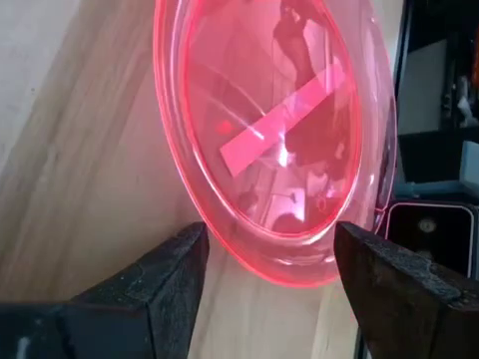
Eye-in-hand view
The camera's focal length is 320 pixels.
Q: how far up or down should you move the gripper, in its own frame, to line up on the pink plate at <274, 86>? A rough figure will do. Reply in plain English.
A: For the arm to point straight at the pink plate at <274, 86>, its up/down shift in the gripper's own frame is 5 centimetres up.
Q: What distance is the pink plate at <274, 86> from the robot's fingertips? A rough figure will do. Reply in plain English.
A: The straight-line distance between the gripper tips and the pink plate at <274, 86> is 6 centimetres.
